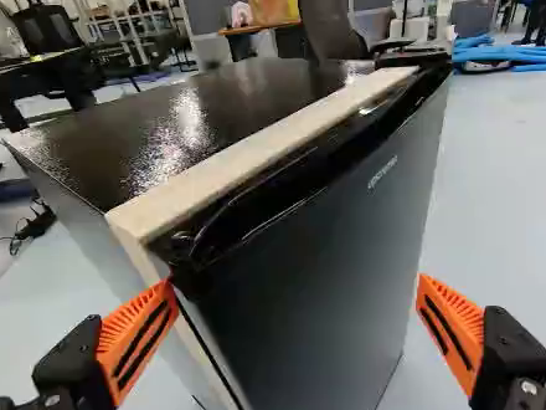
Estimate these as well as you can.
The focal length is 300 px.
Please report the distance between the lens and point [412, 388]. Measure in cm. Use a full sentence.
The range from the camera to point [412, 388] is 73.6cm.
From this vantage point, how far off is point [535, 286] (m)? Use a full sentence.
In this image, the depth of point [535, 286] is roughly 0.920m.
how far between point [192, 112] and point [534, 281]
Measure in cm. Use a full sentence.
The 3D distance between point [192, 112] and point [534, 281] comes to 121.5cm.
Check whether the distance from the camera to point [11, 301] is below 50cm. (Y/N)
N.
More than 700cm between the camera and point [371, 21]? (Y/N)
N.
